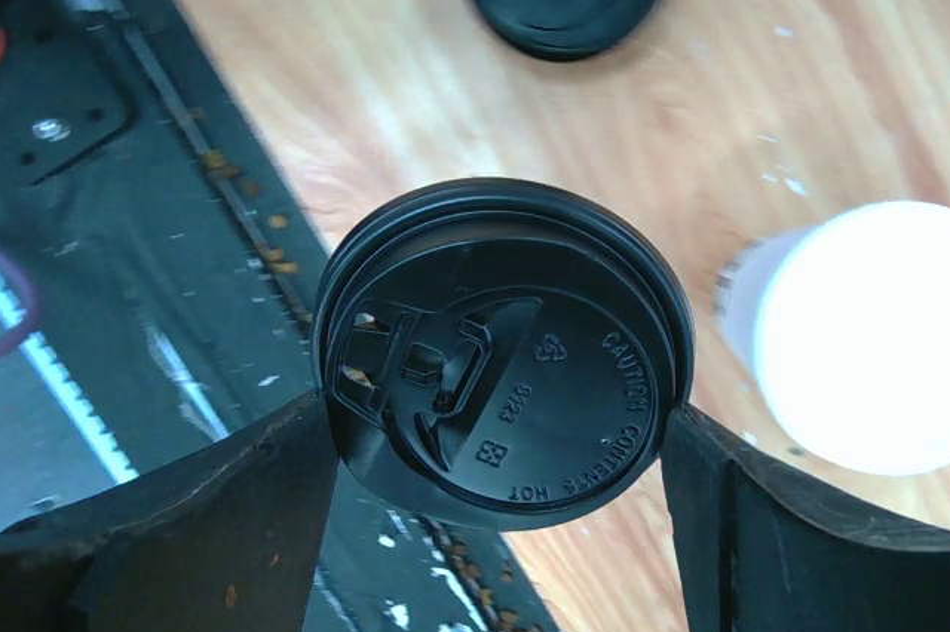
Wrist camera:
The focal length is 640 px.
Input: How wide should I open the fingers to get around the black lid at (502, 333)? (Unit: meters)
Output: 0.083 meters
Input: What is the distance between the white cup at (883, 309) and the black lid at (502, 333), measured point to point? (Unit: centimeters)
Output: 13.6 centimeters
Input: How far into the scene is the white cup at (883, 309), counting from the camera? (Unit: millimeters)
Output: 201 millimeters
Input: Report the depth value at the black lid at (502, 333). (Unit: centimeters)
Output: 13.4 centimeters
